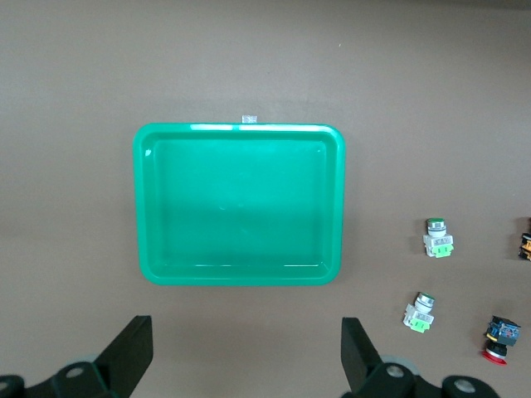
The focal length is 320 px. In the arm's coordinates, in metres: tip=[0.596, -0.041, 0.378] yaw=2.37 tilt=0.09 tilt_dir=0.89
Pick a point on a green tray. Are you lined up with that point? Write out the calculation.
Green tray: at (241, 204)
Where the gripper would land: (260, 199)
Error right in the picture ≈ -0.032 m
Error up in the picture ≈ -0.007 m
Picture right, in the arm's axes = (cos(yaw), sin(yaw)) = (cos(2.37), sin(2.37)) = (-0.717, 0.697)
Picture up, in the arm's axes = (-sin(yaw), cos(yaw)) = (-0.697, -0.717)
Move = error right · picture right + error up · picture up = -0.032 · (-0.717, 0.697) + (-0.007) · (-0.697, -0.717) = (0.028, -0.017) m
Goal = tip + move = (0.596, -0.041) + (0.028, -0.017) = (0.624, -0.058) m
Length of the move = √(0.028² + (-0.017)²) = 0.033 m
Lined up (within 0.02 m)? 0.033 ≥ 0.02, so no
